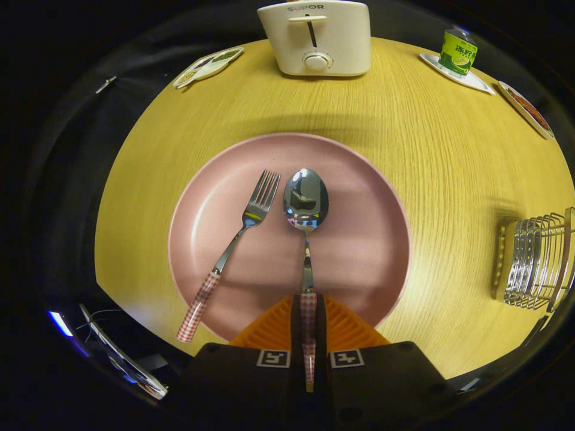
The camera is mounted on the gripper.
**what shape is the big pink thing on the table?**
round

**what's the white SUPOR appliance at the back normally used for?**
It's used for toasting bread.

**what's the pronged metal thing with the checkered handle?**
a fork

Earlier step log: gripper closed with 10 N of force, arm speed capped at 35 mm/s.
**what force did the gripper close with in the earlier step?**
It closed with 10 N of force.

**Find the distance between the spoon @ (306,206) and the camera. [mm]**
Looks like 156 mm.

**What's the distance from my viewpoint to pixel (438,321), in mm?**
Estimated at 112 mm.

